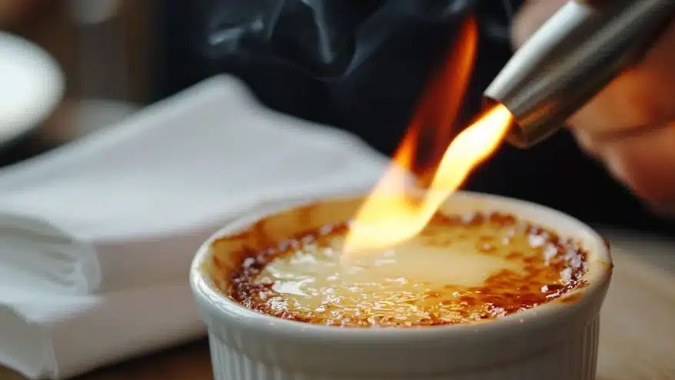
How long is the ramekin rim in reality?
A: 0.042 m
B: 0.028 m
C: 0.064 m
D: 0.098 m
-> D: 0.098 m
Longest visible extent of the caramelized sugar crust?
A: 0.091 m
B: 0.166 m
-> A: 0.091 m
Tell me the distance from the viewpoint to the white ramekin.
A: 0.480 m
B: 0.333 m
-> B: 0.333 m
